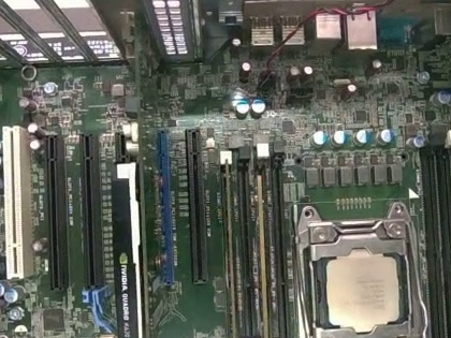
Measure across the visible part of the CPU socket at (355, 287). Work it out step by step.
Real span ~ 7.6 cm
Opposite edges: (296, 289), (421, 286)
Span in pixels = sqrt((421 - 296)**2 + (289 - 286)**2) = 125 px
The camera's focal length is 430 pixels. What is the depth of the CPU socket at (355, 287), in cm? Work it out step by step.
Distance from the camera = focal length * real span / span in pixels = 430 * 7.6 / 125 = 26.1 cm
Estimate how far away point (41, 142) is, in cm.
25.1
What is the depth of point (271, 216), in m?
0.254
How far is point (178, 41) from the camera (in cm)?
22.7
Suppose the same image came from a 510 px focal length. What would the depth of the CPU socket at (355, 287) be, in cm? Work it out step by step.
Distance from the camera = focal length * real span / span in pixels = 510 * 7.6 / 125 = 31.0 cm
